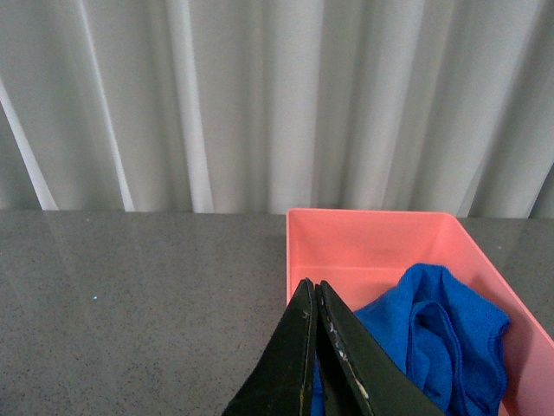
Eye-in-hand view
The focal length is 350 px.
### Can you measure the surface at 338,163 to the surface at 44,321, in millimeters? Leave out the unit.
531

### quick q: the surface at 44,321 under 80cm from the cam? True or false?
True

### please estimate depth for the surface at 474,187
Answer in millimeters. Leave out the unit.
640

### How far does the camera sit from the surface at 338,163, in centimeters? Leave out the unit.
66.0

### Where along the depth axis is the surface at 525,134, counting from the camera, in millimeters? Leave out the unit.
608

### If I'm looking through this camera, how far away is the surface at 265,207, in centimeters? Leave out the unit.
72.2

